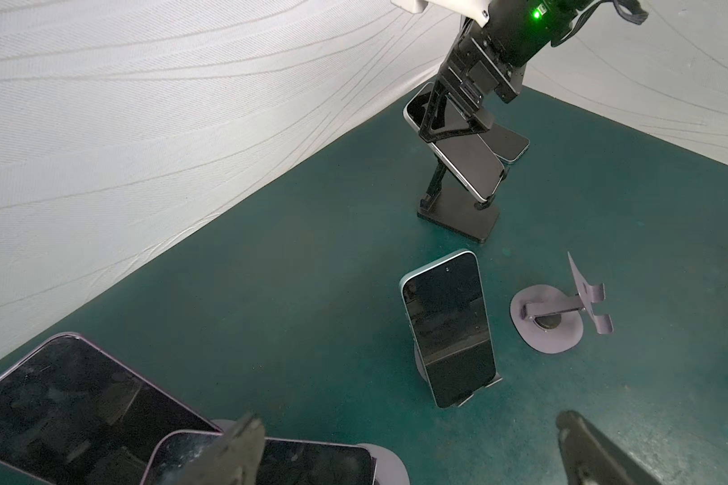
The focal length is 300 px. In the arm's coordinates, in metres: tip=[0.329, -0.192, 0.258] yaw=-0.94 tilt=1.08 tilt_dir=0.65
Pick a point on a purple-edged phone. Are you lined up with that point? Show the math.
Purple-edged phone: pixel (78, 420)
Where the gripper would land if lowered straight down: (418, 470)
Gap right in the image ~ -0.233 m
Gap up in the image ~ 0.025 m
Image right, in the arm's axes = (cos(yaw), sin(yaw)) = (cos(-0.94), sin(-0.94)) = (0.590, -0.808)
Image up, in the arm's axes = (-sin(yaw), cos(yaw)) = (0.808, 0.590)
Move = gap right * image right + gap up * image up = -0.233 * (0.590, -0.808) + 0.025 * (0.808, 0.590) = (-0.117, 0.203) m
New position = tip + move = (0.329, -0.192) + (-0.117, 0.203) = (0.212, 0.011) m
Length of the move = sqrt((-0.117)**2 + 0.203**2) = 0.234 m
Lined up (within 0.02 m)? 0.234 >= 0.02, so no
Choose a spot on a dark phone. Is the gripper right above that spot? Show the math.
Dark phone: pixel (443, 294)
Where the gripper would land if lowered straight down: (418, 470)
Gap right in the image ~ 0.026 m
Gap up in the image ~ 0.111 m
Image right, in the arm's axes = (cos(yaw), sin(yaw)) = (cos(-0.94), sin(-0.94)) = (0.590, -0.808)
Image up, in the arm's axes = (-sin(yaw), cos(yaw)) = (0.808, 0.590)
Move = gap right * image right + gap up * image up = 0.026 * (0.590, -0.808) + 0.111 * (0.808, 0.590) = (0.105, 0.044) m
New position = tip + move = (0.329, -0.192) + (0.105, 0.044) = (0.434, -0.148) m
Length of the move = sqrt(0.105**2 + 0.044**2) = 0.114 m
Lined up (within 0.02 m)? 0.114 >= 0.02, so no
